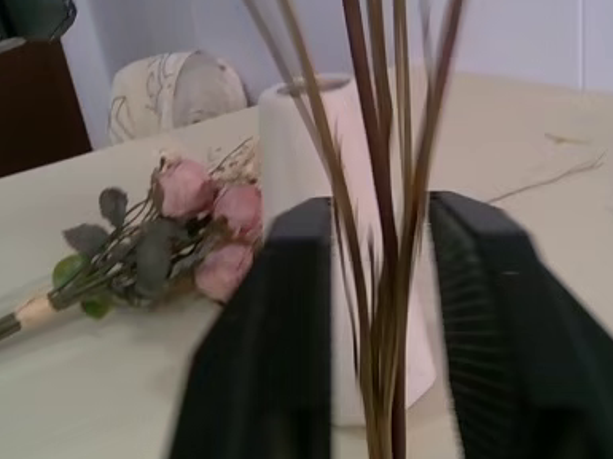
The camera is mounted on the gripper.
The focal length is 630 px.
1. What's the distance from my viewpoint to the point at column 585, row 171?
a. 198 centimeters
b. 46 centimeters
c. 22 centimeters
d. 96 centimeters
b. 46 centimeters
2. From where this photo was taken, how far away is the point at column 258, row 273?
a. 19 centimeters
b. 8 centimeters
c. 30 centimeters
d. 12 centimeters
b. 8 centimeters
3. Looking at this photo, what's the depth of the point at column 558, row 82?
a. 38 centimeters
b. 67 centimeters
b. 67 centimeters
4. The point at column 274, row 121 closer than the point at column 513, row 163?
a. Yes
b. No
a. Yes
